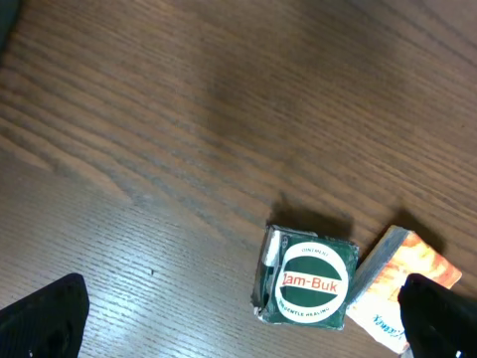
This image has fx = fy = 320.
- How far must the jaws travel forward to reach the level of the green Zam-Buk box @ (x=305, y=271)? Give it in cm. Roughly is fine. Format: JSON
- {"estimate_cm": 9}
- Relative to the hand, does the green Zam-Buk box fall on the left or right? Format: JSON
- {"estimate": "right"}
